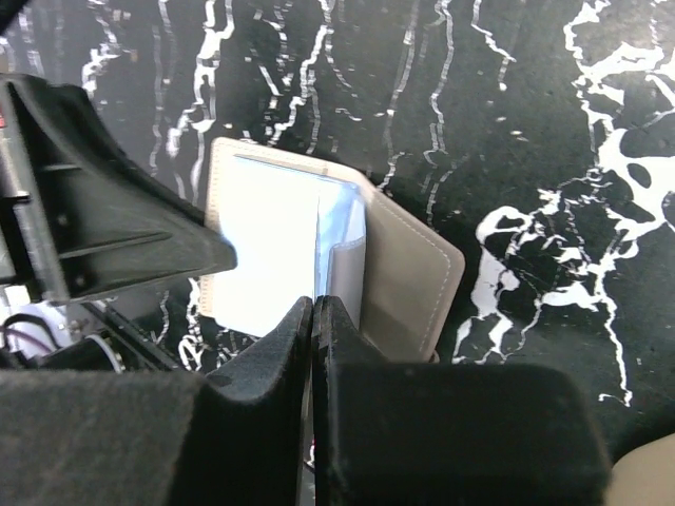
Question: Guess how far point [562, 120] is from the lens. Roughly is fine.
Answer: 0.15 meters

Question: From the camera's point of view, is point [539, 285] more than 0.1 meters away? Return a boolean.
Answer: True

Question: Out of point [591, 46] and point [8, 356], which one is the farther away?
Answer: Point [8, 356]

